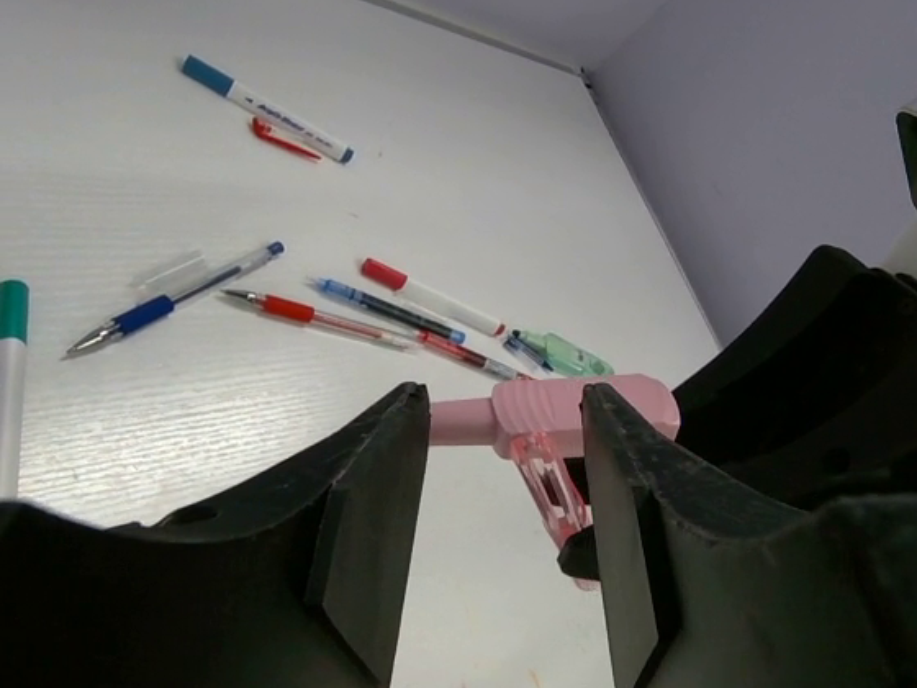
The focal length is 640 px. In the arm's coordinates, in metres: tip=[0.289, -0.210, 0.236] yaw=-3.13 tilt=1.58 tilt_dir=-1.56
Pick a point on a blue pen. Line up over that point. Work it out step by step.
Blue pen: at (158, 307)
Going straight down, the gripper lands at: (462, 421)
Gap right in the image ≈ -0.061 m
Gap up in the image ≈ 0.133 m
Image right, in the arm's axes = (cos(yaw), sin(yaw)) = (cos(-3.13), sin(-3.13)) = (-1.000, -0.012)
Image up, in the arm's axes = (-sin(yaw), cos(yaw)) = (0.012, -1.000)
Move = gap right × image right + gap up × image up = -0.061 × (-1.000, -0.012) + 0.133 × (0.012, -1.000) = (0.063, -0.132) m
New position = tip + move = (0.289, -0.210) + (0.063, -0.132) = (0.352, -0.342) m
Length of the move = √(0.063² + (-0.132)²) = 0.146 m
Lined up to begin with (within 0.02 m)? 0.146 ≥ 0.02, so no
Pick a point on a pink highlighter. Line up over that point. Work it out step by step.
Pink highlighter: at (529, 420)
Going straight down, the gripper lands at: (462, 421)
Gap right in the image ≈ 0.012 m
Gap up in the image ≈ 0.000 m
Image right, in the arm's axes = (cos(yaw), sin(yaw)) = (cos(-3.13), sin(-3.13)) = (-1.000, -0.012)
Image up, in the arm's axes = (-sin(yaw), cos(yaw)) = (0.012, -1.000)
Move = gap right × image right + gap up × image up = 0.012 × (-1.000, -0.012) + 0.000 × (0.012, -1.000) = (-0.012, 0.000) m
New position = tip + move = (0.289, -0.210) + (-0.012, 0.000) = (0.277, -0.210) m
Length of the move = √((-0.012)² + 0.000²) = 0.012 m
Lined up to begin with (within 0.02 m)? 0.012 < 0.02, so yes
